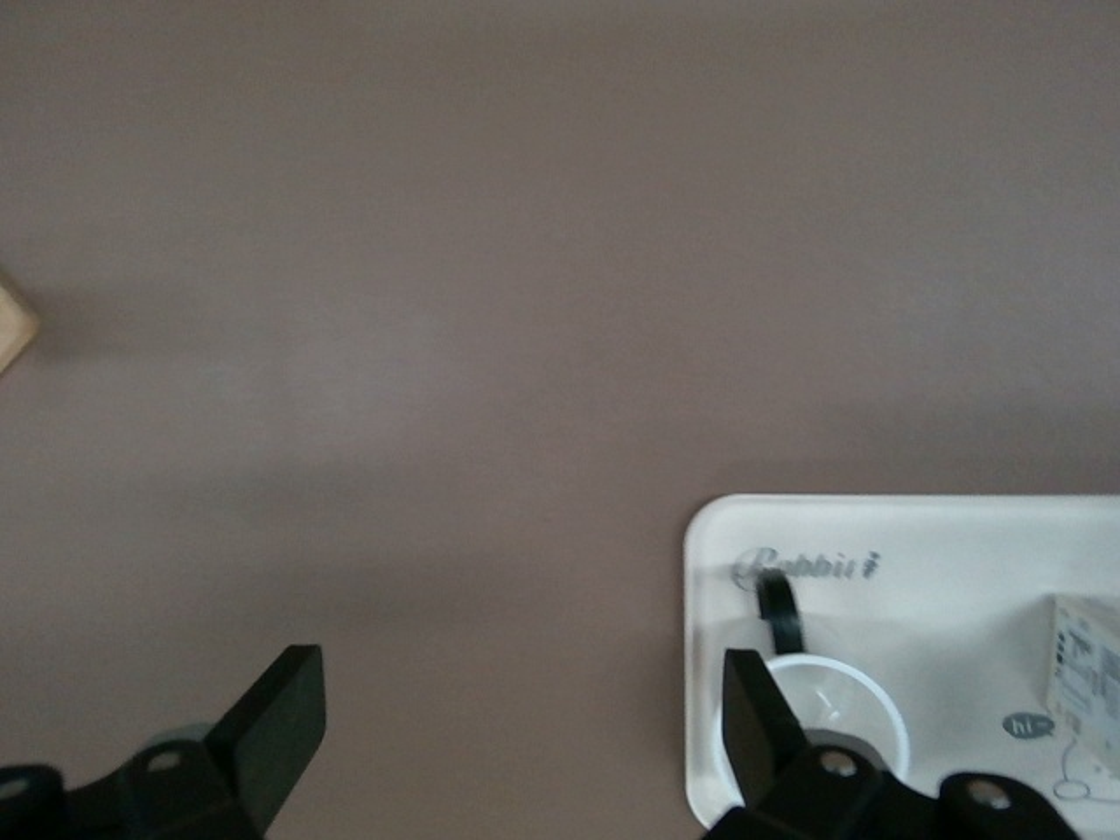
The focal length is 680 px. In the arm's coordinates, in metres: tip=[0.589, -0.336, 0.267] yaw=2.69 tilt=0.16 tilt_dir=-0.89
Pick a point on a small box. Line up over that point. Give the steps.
Small box: at (1082, 695)
Going straight down, the gripper lands at: (613, 515)
Offset right in the picture ≈ 0.248 m
Offset up in the picture ≈ -0.087 m
Picture right, in the arm's axes = (cos(yaw), sin(yaw)) = (cos(2.69), sin(2.69)) = (-0.900, 0.436)
Picture up, in the arm's axes = (-sin(yaw), cos(yaw)) = (-0.436, -0.900)
Move = offset right × picture right + offset up × picture up = 0.248 × (-0.900, 0.436) + (-0.087) × (-0.436, -0.900) = (-0.185, 0.186) m
Goal = tip + move = (0.589, -0.336) + (-0.185, 0.186) = (0.404, -0.150) m
Length of the move = √((-0.185)² + 0.186²) = 0.262 m
Lined up to begin with (within 0.02 m)? 0.262 ≥ 0.02, so no
